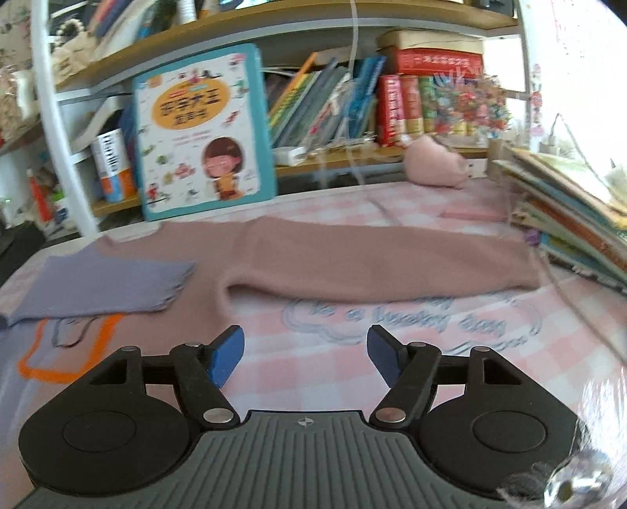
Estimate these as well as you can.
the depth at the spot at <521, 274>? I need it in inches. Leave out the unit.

8.5

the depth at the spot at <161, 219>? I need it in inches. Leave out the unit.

18.7

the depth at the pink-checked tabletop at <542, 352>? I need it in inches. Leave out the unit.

6.0

